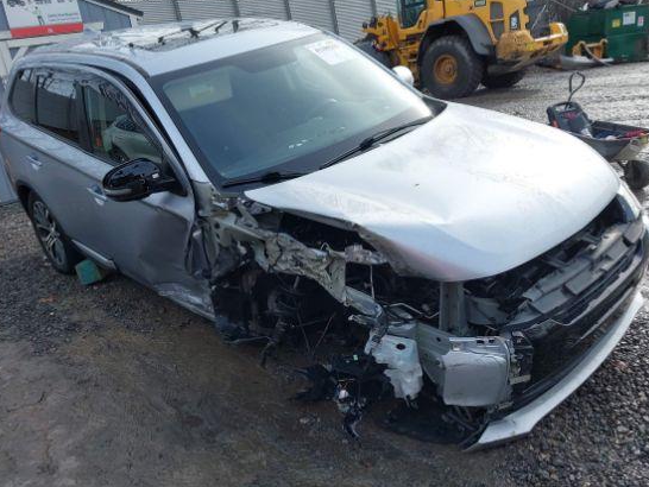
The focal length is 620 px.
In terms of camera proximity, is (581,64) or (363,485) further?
(581,64)

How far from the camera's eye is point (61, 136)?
4382 mm

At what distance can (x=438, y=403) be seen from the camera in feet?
9.02

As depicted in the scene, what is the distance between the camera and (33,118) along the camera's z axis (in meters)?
4.79

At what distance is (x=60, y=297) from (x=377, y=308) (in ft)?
11.3

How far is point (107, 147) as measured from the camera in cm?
391

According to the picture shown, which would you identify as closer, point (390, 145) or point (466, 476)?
point (466, 476)

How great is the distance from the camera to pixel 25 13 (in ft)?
27.3

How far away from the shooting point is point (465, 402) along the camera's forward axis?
2.48m

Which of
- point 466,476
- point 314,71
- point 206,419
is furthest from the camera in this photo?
point 314,71

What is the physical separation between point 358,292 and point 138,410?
156 centimetres

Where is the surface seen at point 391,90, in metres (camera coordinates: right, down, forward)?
(0.43, -0.98, 3.94)

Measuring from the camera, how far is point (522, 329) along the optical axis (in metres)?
2.44

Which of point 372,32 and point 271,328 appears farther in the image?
point 372,32

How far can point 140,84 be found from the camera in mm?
3508

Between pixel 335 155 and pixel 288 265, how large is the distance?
703 mm

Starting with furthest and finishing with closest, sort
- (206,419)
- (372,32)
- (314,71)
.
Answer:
1. (372,32)
2. (314,71)
3. (206,419)

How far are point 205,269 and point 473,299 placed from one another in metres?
1.48

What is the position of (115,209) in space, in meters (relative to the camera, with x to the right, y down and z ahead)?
(-1.32, -0.21, 3.89)

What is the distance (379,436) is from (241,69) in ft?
7.35

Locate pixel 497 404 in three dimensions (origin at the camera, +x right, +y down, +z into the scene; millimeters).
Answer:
(695, 648, 2494)

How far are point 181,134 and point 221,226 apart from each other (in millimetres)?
595

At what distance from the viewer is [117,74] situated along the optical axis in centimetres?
370
